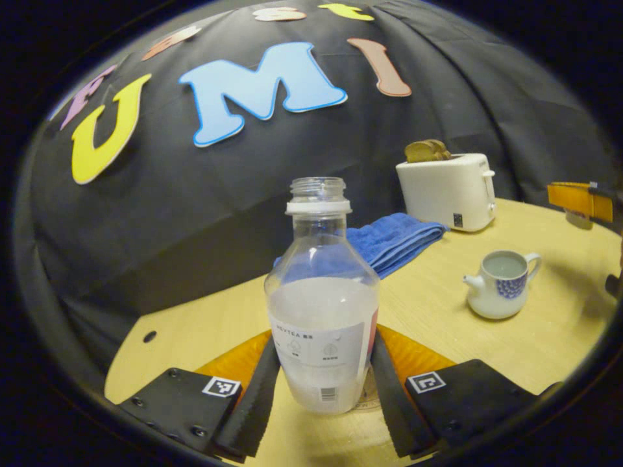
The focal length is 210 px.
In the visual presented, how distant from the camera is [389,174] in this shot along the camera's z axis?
44.9 centimetres

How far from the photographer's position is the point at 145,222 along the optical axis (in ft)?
1.225

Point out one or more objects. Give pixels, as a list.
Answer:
- teapot (500, 284)
- water bottle (322, 292)

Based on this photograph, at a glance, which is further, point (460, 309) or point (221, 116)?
point (221, 116)

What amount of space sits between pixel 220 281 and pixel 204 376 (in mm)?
431

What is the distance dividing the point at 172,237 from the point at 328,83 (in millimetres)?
546

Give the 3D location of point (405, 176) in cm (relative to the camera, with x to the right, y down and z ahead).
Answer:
(21.9, -15.3, 43.1)

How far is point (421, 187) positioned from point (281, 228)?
330mm

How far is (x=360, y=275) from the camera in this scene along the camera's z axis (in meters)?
0.100

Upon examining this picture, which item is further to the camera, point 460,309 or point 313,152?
point 313,152

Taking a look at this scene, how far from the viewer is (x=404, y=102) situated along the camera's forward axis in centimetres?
40.4

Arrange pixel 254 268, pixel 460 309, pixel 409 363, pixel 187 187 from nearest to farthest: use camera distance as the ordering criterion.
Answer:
pixel 409 363 < pixel 460 309 < pixel 187 187 < pixel 254 268

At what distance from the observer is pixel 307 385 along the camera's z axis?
0.315 ft

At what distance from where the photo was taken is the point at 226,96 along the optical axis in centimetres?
33.4

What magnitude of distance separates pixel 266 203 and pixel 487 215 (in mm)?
471

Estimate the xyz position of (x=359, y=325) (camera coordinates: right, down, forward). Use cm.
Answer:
(2.4, 5.2, 9.1)

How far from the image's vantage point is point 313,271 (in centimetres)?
9.8

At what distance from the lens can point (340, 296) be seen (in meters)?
0.093
